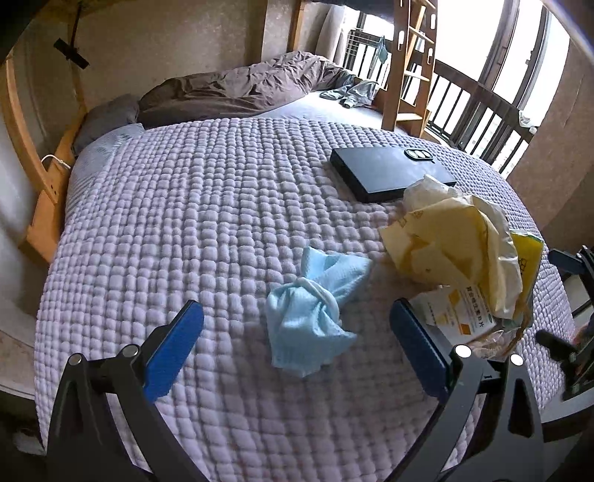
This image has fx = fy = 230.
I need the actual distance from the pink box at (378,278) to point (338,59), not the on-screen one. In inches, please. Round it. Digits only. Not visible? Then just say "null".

null

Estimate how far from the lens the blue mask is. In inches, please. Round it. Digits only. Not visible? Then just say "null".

4

